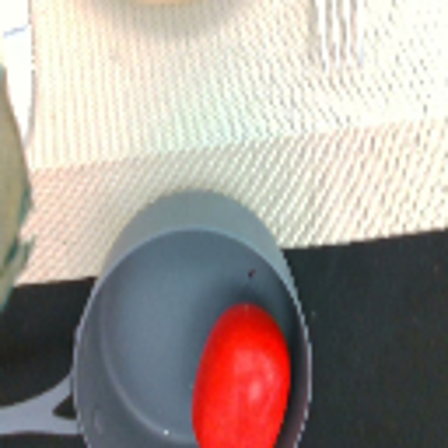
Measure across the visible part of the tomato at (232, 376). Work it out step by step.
Real size: about 4.6 cm
Edge pixels: (197, 376), (288, 376)
Apparent size = 288 - 197 = 91 px
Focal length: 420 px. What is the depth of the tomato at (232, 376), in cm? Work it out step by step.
Distance = focal length * real size / apparent size = 420 * 4.6 / 91 = 21.2 cm
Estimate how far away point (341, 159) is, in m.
0.21
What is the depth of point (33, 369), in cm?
24.4
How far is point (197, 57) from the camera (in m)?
0.20
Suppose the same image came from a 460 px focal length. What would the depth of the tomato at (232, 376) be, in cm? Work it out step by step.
Distance = focal length * real size / apparent size = 460 * 4.6 / 91 = 23.3 cm
